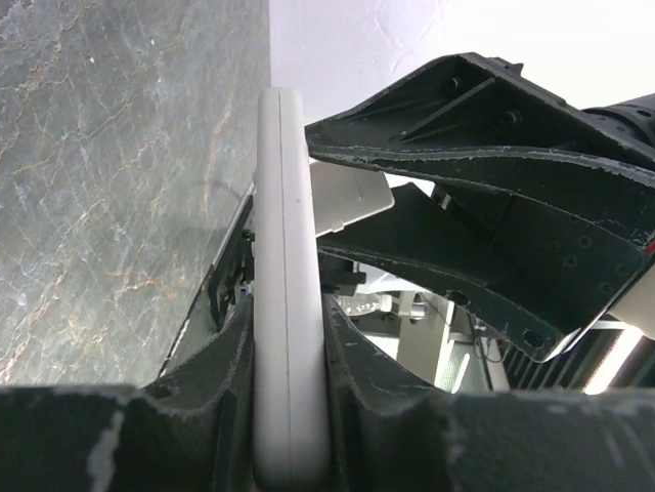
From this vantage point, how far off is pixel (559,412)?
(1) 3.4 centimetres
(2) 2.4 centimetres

1

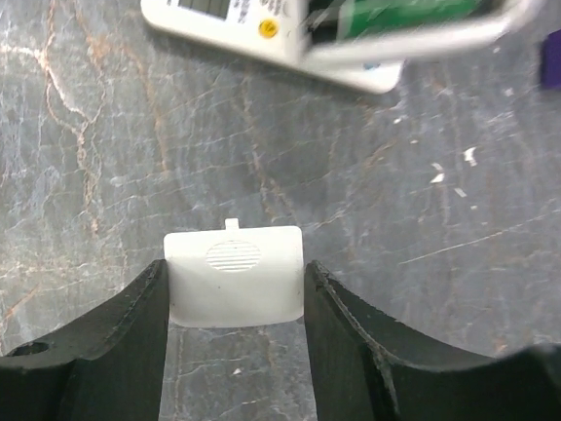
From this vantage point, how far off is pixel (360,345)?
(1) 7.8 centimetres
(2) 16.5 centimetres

1

